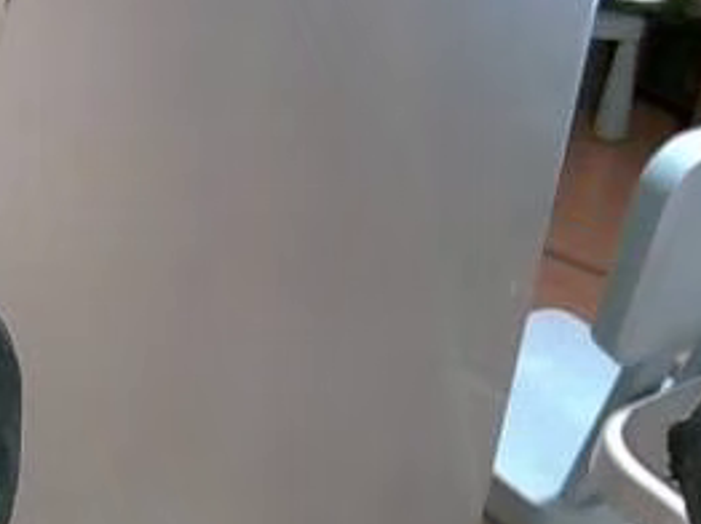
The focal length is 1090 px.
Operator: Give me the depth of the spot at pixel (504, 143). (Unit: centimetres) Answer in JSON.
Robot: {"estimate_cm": 54.4}
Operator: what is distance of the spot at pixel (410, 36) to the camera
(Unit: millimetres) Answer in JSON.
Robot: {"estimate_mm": 480}
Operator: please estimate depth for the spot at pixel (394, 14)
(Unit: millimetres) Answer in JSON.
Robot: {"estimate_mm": 470}
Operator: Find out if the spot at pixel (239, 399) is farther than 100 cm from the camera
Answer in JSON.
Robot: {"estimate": false}
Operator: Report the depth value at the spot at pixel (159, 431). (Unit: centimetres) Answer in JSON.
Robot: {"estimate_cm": 48.9}
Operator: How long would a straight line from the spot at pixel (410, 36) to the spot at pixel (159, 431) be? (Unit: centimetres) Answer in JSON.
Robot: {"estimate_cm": 20.7}
